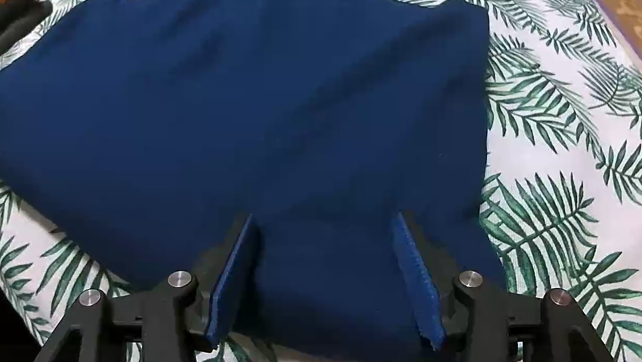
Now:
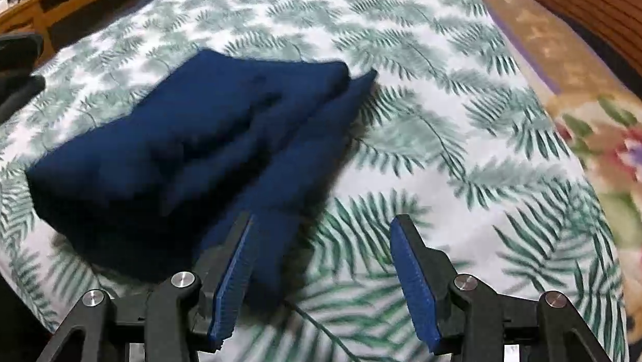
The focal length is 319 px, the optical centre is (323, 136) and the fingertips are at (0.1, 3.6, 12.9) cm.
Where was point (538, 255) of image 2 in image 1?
out of view
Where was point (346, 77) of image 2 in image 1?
[463, 16]
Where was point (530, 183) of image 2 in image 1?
out of view
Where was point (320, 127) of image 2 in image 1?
[455, 70]
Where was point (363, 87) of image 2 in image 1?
[484, 31]
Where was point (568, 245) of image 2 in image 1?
out of view
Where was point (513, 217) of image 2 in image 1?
out of view
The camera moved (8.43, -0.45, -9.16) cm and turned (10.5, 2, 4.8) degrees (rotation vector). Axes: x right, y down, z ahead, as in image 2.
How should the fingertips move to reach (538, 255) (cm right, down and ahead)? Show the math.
Same point in image 1: out of view, so can't triangulate
Depth by eye ≈ 16.4 cm
Right of the camera ≈ 14.3 cm
Down from the camera ≈ 7.8 cm
Offset = (right, down, depth) - fingertips = (14.3, 7.8, 16.4) - (0.1, 3.6, 12.9) = (14.2, 4.2, 3.5) cm
If I closed now, would that point be between the fingertips? no
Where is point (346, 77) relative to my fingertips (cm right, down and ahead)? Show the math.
Same point in image 1: (463, 16)
Lens distortion: too large to triangulate
Depth by eye ≈ 37.1 cm
Right of the camera = (x - centre x) * depth / focal length = (346 - 323) * 37.1 / 319 = 2.7 cm
Down from the camera = (y - centre y) * depth / focal length = (77 - 136) * 37.1 / 319 = -6.9 cm
Offset = (right, down, depth) - fingertips = (2.7, -6.9, 37.1) - (0.1, 3.6, 12.9) = (2.6, -10.5, 24.2) cm
If I closed now, would that point be between the fingertips? no
